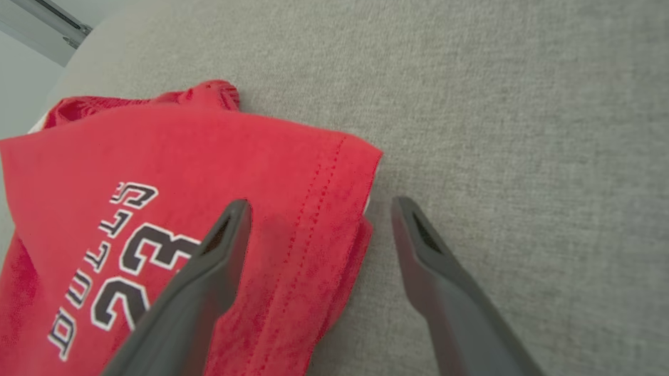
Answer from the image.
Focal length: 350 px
1. What distance is the garment seen at 172,160 from the camera at in centimeters? Just the number.
12.6
2. Estimate the camera's range to the spot at pixel 626,0. Give it in centimeters. Just the number.
12.4
3. Give the 3D distance separating the garment seen at 172,160 and the spot at pixel 177,241. Give it in centimeters. Just the number.
3.2
4. Seen from the camera, which is farther off, the spot at pixel 241,94 or the spot at pixel 177,241?
spot at pixel 241,94
5. How far off is the spot at pixel 155,252 from whoever took this picture in centimeters? Just the number.
11.3
